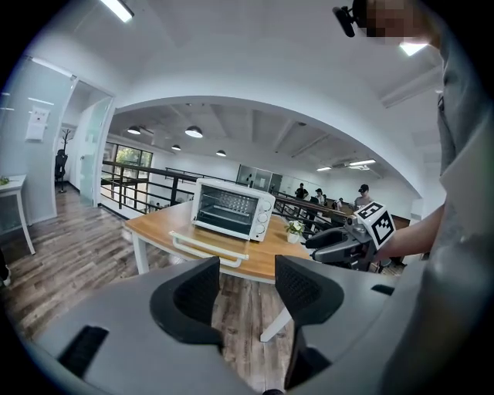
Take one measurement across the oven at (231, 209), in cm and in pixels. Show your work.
Real size ~ 43.2 cm
Edge pixels: (193, 199), (269, 220)
Apparent size = sqrt((269 - 193)**2 + (220 - 199)**2) = 79 px
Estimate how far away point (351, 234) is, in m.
0.208
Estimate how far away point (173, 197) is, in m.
1.539
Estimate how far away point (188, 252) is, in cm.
42.5
